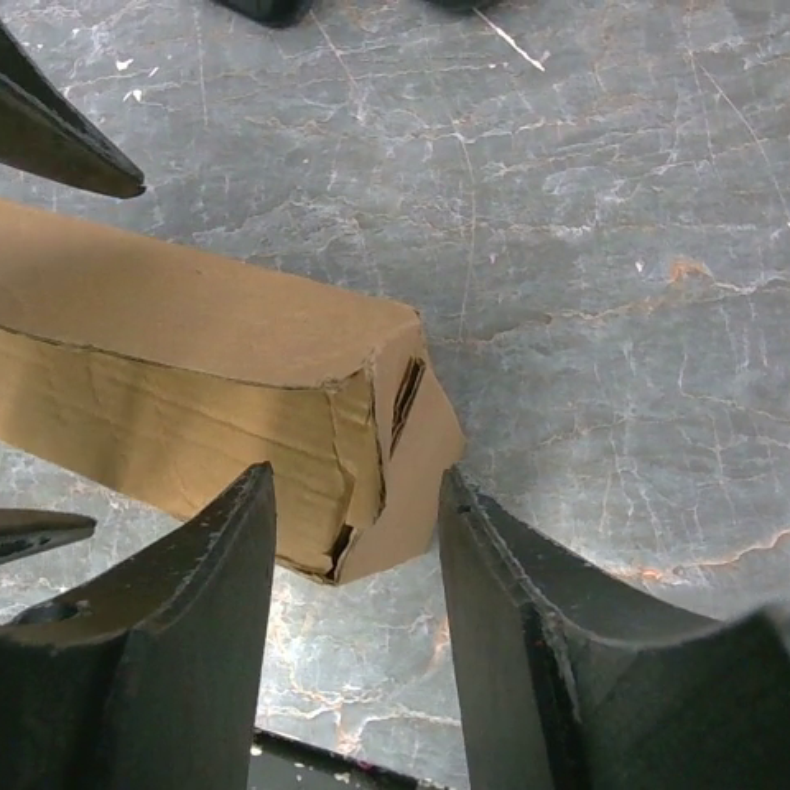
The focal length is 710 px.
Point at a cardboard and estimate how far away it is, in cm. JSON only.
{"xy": [160, 362], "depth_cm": 14.8}
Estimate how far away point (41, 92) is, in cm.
14.8
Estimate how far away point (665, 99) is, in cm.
36.7
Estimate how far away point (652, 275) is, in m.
0.352
